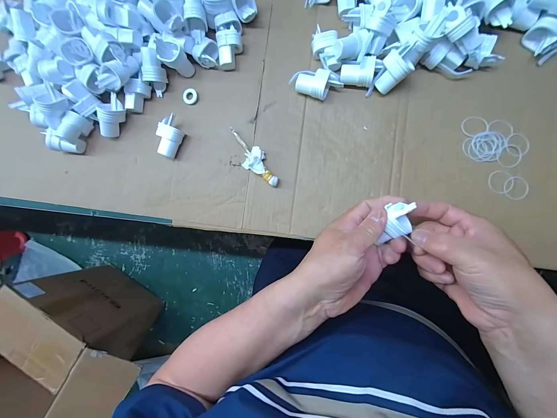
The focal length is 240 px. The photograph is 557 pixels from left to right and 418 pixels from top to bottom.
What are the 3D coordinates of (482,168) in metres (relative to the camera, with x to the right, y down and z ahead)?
(0.273, -0.054, 0.323)

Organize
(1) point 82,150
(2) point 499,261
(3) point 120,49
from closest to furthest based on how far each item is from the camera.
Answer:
(2) point 499,261, (3) point 120,49, (1) point 82,150

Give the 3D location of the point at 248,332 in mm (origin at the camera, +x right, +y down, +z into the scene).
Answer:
(-34, 141, 276)

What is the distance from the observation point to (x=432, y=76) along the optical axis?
13.32 inches

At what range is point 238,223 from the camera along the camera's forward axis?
14.10 inches

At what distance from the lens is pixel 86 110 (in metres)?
0.368

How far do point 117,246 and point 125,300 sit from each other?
1.071ft

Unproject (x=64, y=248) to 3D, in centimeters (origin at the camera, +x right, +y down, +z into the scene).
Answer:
(-103.8, 18.9, 117.0)

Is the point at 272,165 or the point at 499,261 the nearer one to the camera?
the point at 499,261

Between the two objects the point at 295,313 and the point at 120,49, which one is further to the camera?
the point at 120,49

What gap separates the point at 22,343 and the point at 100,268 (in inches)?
14.68

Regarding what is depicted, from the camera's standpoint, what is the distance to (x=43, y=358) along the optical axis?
2.415 feet

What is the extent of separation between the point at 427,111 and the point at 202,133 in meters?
0.325

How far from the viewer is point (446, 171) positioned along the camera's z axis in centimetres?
33.1

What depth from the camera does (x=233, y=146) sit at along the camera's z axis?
0.362 meters

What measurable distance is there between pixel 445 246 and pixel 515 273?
0.181ft

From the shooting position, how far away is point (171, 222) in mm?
376

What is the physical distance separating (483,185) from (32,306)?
1.146 m

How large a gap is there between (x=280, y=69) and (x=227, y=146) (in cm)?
14.0

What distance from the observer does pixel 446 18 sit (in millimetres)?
286

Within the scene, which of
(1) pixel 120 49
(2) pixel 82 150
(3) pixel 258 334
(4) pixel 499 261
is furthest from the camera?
(2) pixel 82 150

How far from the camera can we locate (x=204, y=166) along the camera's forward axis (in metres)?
0.369
